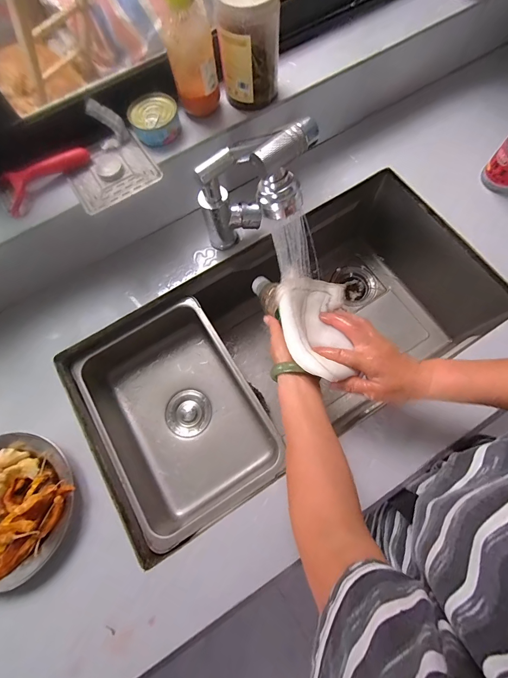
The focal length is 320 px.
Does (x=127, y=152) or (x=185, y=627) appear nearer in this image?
(x=185, y=627)

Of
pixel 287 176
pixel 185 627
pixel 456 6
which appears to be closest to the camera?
pixel 287 176

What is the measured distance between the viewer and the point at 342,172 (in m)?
0.614

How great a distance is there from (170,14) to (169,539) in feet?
2.313

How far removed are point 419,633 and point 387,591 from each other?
0.033m

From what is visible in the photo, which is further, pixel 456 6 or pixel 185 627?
pixel 456 6

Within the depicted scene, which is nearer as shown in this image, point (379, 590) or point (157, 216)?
point (379, 590)

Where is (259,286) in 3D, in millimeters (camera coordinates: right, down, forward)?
(11, -95, 573)

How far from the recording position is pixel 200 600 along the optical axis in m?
0.414

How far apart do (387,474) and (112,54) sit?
8.978 ft

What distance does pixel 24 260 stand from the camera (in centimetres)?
52.6

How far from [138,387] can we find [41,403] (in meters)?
0.186

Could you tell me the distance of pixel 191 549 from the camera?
17.12 inches

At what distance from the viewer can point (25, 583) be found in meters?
0.405

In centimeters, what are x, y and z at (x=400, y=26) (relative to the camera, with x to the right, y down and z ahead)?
(28.2, -59.9, 60.4)

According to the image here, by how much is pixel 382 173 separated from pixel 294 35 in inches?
10.93

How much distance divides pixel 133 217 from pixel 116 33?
2136 mm

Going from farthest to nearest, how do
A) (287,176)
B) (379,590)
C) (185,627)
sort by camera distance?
1. (185,627)
2. (287,176)
3. (379,590)

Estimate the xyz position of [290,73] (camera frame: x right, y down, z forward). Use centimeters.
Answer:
(6.1, -44.0, 52.4)

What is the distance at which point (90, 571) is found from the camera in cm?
41.4

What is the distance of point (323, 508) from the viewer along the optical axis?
12.44 inches

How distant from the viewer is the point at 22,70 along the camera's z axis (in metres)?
1.986

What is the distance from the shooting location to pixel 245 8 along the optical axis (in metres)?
0.382
